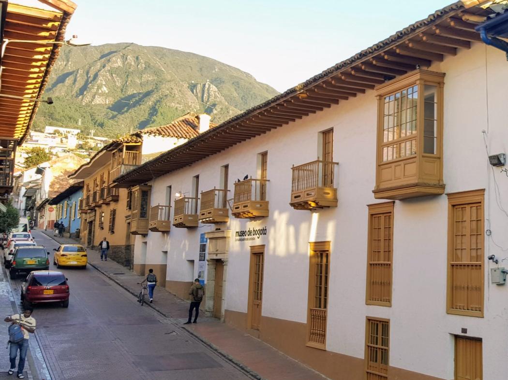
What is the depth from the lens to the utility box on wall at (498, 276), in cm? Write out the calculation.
Edges: (499, 267), (499, 285)
Actual span across the line of sight ≈ 31.9 cm
Span in pixels = 285 − 267 = 18 px
Focal length ≈ 610 px
Distance from the camera = focal length × actual span / span in pixels = 610 × 31.9 / 18 = 1081.1 cm
